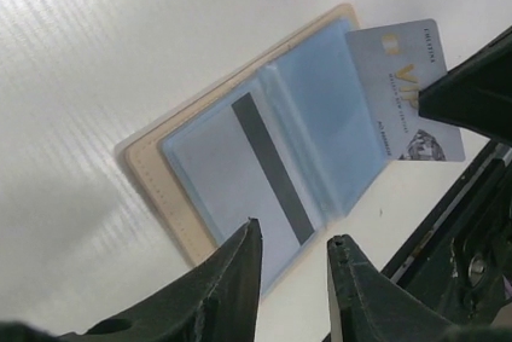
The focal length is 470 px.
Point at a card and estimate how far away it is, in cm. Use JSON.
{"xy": [397, 58], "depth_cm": 25.3}
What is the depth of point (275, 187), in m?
0.24
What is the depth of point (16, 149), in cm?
16.2
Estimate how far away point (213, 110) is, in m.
0.21
